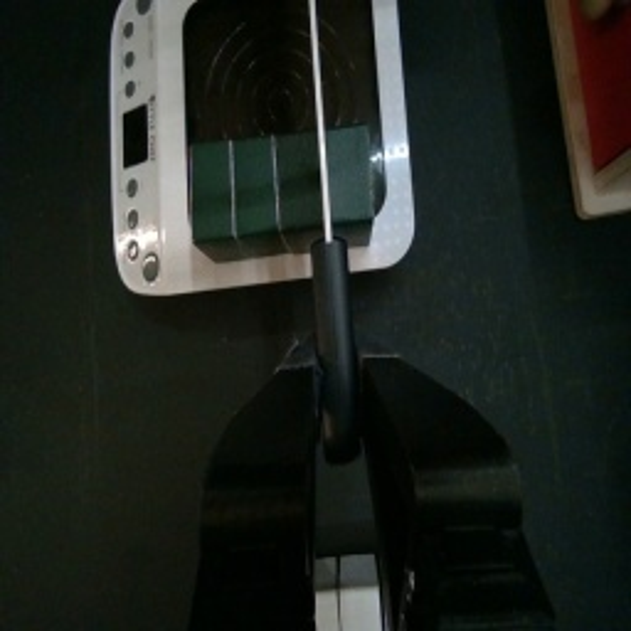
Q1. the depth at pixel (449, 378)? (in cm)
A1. The distance from the camera to pixel (449, 378) is 23.2 cm.

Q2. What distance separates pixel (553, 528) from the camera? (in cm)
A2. The depth of pixel (553, 528) is 21.8 cm.

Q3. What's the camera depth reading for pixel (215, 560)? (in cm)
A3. The photo places pixel (215, 560) at a depth of 7.1 cm.

